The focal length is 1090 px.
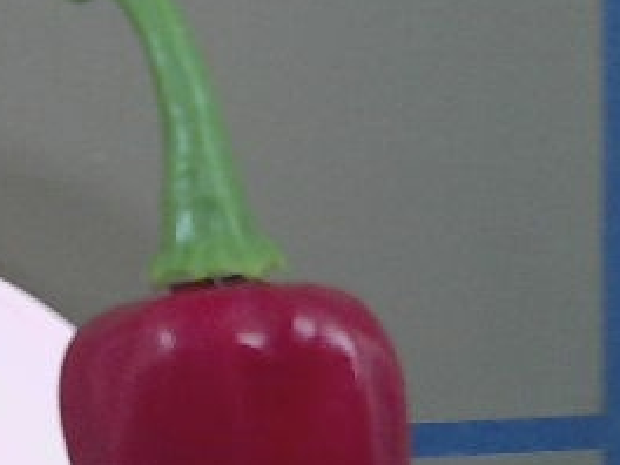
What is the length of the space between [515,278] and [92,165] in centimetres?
12.2

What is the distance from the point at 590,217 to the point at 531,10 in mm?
60

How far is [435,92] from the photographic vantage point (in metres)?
0.301

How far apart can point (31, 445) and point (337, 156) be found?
0.113 metres

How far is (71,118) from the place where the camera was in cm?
28.2

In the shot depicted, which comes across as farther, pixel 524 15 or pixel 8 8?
pixel 524 15

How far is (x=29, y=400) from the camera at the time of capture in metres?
0.280

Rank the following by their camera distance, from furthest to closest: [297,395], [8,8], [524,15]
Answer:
[524,15]
[8,8]
[297,395]

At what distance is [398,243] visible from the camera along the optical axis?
0.304 m

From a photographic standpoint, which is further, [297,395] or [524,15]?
[524,15]

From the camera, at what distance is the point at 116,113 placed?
28.4 centimetres

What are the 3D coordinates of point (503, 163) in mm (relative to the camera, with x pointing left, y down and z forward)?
(-53, -19, 308)

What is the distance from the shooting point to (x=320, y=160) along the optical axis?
297mm

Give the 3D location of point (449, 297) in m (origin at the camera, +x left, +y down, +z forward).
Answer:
(-0.039, 0.018, 0.309)

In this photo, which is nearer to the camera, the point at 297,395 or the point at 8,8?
the point at 297,395

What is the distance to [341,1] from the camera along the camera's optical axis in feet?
0.960

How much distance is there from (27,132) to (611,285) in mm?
168

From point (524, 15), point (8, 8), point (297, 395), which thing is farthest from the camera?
point (524, 15)

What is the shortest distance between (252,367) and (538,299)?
0.195m

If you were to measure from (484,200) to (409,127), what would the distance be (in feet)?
0.097

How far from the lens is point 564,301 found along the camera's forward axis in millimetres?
317

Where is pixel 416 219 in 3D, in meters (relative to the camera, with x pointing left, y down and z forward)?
(-0.029, -0.004, 0.305)

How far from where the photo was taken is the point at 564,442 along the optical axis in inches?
12.68
